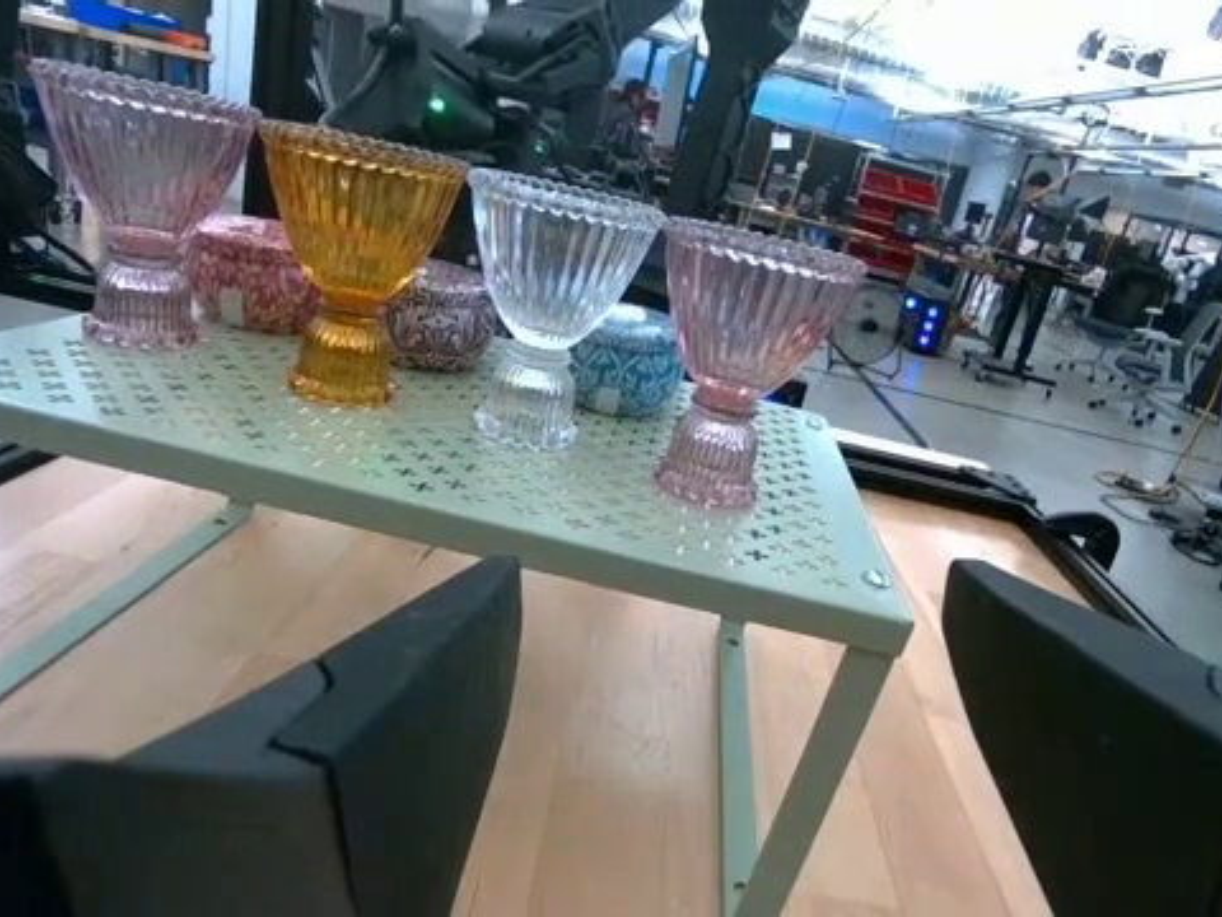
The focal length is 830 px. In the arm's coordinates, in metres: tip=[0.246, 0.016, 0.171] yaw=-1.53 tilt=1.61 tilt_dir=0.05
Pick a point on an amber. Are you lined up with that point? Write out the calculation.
Amber: pixel (352, 250)
Going straight down, the gripper lands: below the picture
Gap right in the picture ≈ -0.118 m
Gap up in the picture ≈ 0.178 m
Picture right, in the arm's axes = (cos(yaw), sin(yaw)) = (cos(-1.53), sin(-1.53)) = (0.041, -0.999)
Picture up, in the arm's axes = (-sin(yaw), cos(yaw)) = (0.999, 0.041)
Move = gap right * picture right + gap up * picture up = -0.118 * (0.041, -0.999) + 0.178 * (0.999, 0.041) = (0.173, 0.125) m
Target = tip + move = (0.246, 0.016) + (0.173, 0.125) = (0.419, 0.141) m
Distance to move = sqrt(0.173^2 + 0.125^2) = 0.213 m
Lined up (within 0.02 m)? 0.213 >= 0.02, so no
